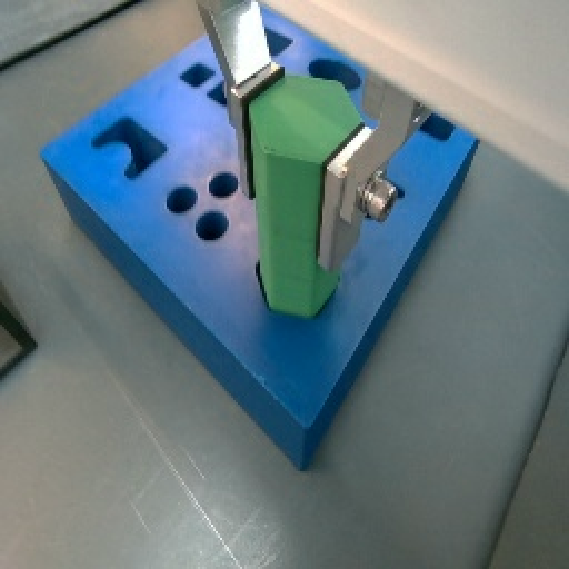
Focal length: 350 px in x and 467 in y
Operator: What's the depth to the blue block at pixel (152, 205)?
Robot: 209 mm
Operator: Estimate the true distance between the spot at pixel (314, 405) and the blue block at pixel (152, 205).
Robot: 132 mm
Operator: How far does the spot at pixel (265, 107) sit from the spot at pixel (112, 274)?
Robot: 171 mm
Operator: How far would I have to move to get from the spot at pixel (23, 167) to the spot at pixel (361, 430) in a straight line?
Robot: 323 mm
